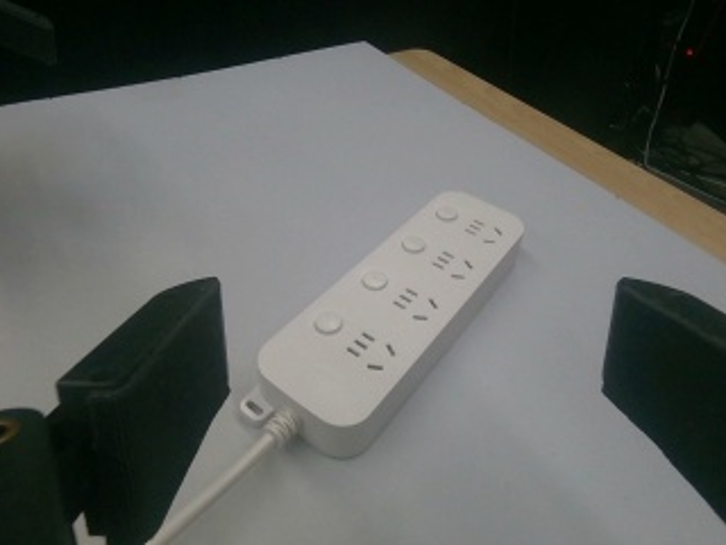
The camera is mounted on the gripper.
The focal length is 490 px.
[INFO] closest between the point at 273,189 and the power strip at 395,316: power strip at 395,316
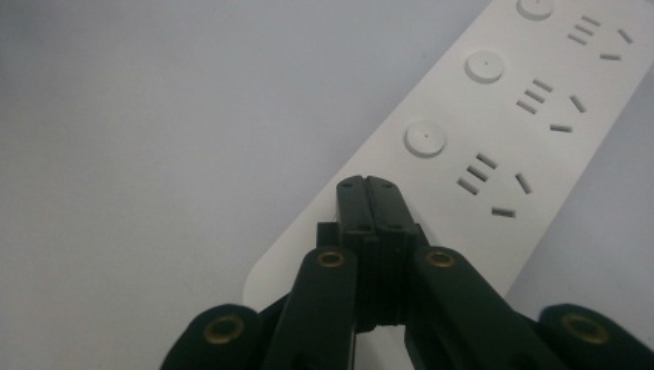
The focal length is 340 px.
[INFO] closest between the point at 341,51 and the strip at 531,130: strip at 531,130
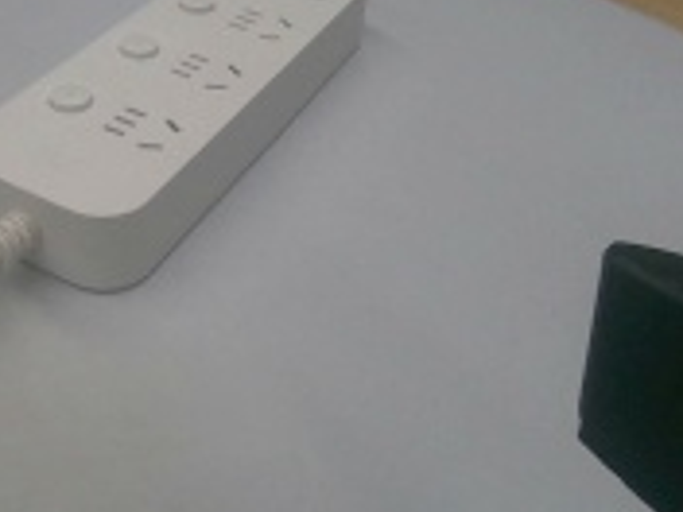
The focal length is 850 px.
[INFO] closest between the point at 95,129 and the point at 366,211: point at 95,129
